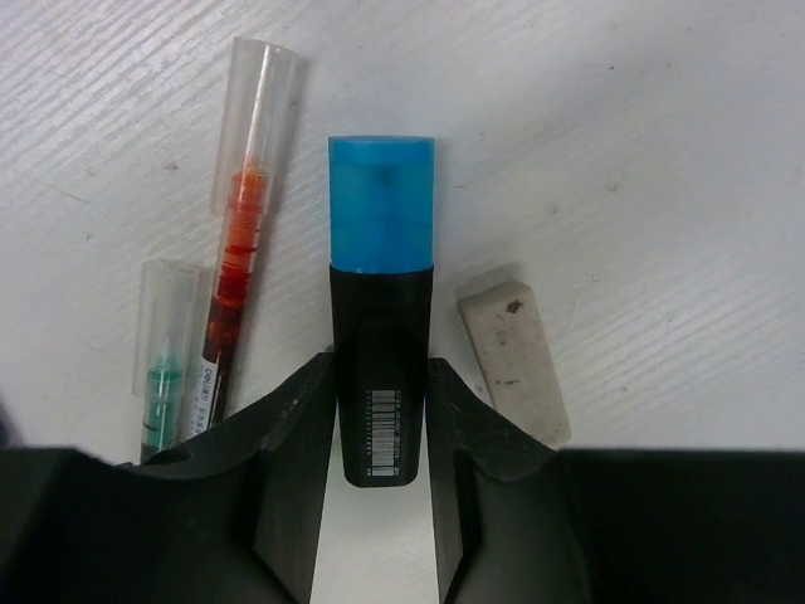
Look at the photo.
Prompt: What's the depth to the blue-capped highlighter at (381,175)?
[1] 0.12 meters
[2] 0.02 meters
[3] 0.03 meters
[4] 0.06 meters
Response: 1

